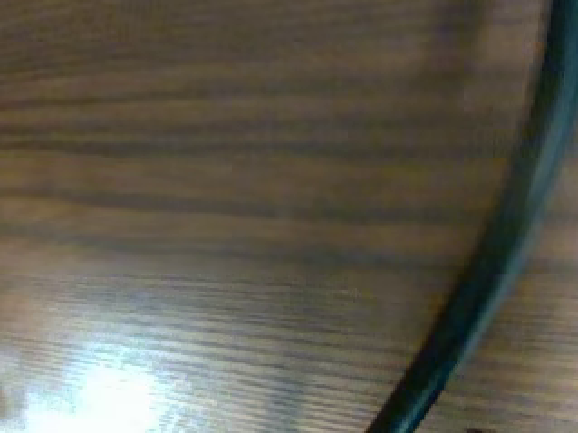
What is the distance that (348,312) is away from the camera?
11.2 centimetres

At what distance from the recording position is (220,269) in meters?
0.121

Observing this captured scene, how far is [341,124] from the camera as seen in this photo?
0.340 feet

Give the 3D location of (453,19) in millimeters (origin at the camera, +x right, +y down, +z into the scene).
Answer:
(24, -30, 93)

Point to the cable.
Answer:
[477, 288]

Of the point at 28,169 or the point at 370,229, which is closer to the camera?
the point at 370,229

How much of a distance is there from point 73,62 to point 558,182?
0.095 metres

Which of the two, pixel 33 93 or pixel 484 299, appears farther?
pixel 33 93

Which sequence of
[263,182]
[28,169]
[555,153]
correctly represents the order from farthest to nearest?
1. [28,169]
2. [263,182]
3. [555,153]

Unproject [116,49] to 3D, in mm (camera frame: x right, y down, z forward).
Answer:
(-35, -34, 117)

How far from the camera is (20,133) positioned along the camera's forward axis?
13.3cm

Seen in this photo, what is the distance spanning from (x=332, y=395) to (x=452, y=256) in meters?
0.038

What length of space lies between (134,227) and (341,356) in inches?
2.04

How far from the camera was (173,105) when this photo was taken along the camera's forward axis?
0.379 ft

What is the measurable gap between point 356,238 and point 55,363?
0.092 meters

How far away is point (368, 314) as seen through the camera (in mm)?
111

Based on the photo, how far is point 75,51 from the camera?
0.121 meters

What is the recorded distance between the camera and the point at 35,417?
16.0 cm
